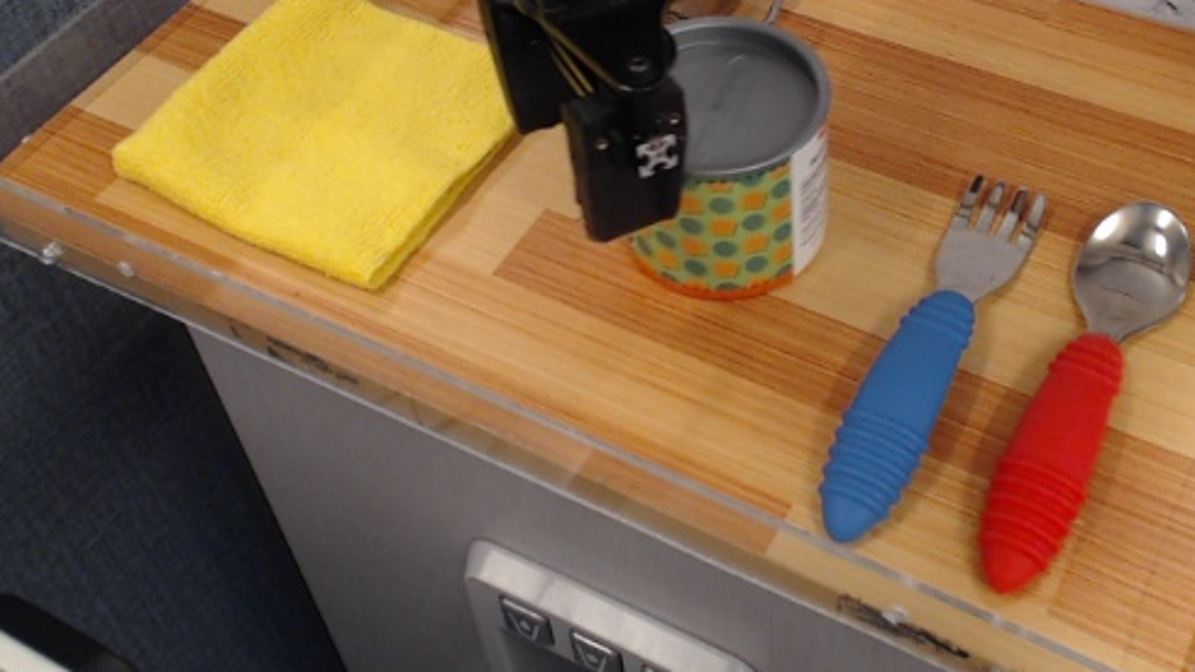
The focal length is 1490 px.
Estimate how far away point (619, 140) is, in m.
0.370
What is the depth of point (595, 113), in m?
0.363
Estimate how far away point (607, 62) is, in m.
0.355
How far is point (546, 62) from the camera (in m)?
0.431
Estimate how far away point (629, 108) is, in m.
0.366
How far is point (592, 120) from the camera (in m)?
0.363
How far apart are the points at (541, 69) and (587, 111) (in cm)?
7.2
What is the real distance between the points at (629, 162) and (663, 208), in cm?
3.1
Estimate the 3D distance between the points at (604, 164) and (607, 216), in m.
0.020
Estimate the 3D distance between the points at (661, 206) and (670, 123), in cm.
3.6
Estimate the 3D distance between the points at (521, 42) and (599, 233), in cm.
6.6
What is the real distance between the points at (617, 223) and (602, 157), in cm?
3.3
